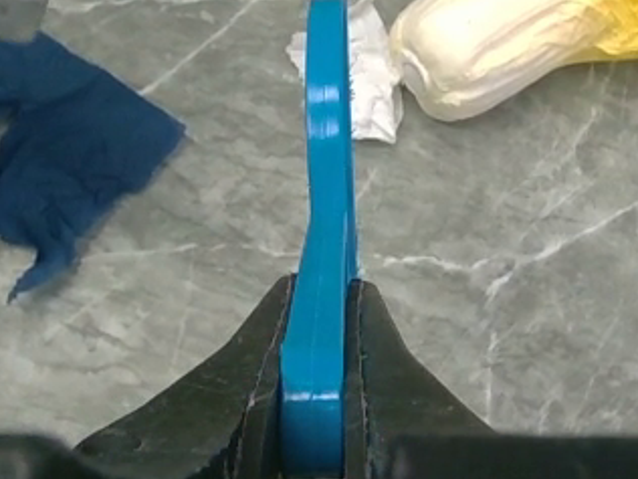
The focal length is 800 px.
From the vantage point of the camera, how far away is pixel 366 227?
44.9cm

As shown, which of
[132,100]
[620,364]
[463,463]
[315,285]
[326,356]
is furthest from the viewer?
[620,364]

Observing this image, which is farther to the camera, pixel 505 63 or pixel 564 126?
pixel 564 126

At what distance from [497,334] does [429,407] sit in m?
0.38

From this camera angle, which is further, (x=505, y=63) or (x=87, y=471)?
(x=505, y=63)

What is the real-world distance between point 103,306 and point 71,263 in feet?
0.09

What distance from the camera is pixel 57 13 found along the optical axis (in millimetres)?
441

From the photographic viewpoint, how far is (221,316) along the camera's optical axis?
1.391ft

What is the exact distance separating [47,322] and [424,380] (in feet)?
1.14

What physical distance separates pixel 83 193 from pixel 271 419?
1.166 feet

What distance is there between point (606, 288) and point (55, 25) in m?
0.35

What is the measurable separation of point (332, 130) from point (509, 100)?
1.178 feet

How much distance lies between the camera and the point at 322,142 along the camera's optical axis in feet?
0.50

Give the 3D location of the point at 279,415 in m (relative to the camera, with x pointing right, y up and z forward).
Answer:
(-0.004, -0.020, 0.091)

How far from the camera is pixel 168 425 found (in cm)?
8.1

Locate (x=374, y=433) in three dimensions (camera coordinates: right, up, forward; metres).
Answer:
(0.005, -0.019, 0.078)

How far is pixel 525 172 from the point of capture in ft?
1.56

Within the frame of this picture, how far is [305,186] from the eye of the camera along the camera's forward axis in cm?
44.7

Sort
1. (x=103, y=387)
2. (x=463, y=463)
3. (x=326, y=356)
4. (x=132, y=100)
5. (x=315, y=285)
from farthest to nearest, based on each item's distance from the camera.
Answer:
(x=132, y=100)
(x=103, y=387)
(x=315, y=285)
(x=326, y=356)
(x=463, y=463)

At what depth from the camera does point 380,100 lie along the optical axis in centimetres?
44.9

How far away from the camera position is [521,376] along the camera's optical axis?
44.9 centimetres

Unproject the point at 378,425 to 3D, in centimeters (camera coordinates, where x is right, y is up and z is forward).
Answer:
(0.6, -1.8, 8.0)

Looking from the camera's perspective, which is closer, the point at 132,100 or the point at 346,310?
the point at 346,310
